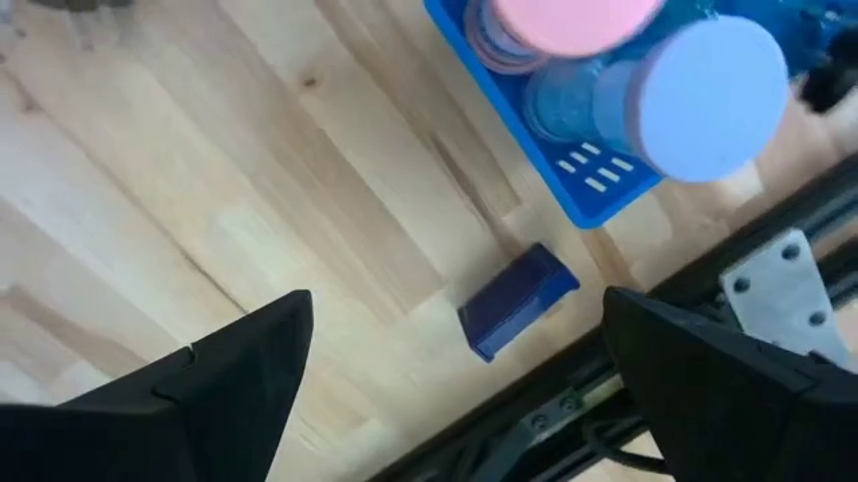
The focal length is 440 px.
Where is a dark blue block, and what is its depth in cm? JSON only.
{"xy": [520, 303], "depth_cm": 21.9}
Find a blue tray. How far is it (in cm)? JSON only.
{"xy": [579, 200], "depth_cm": 18.5}
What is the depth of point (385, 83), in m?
0.208
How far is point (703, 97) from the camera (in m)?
0.127
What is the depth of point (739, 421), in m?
0.067
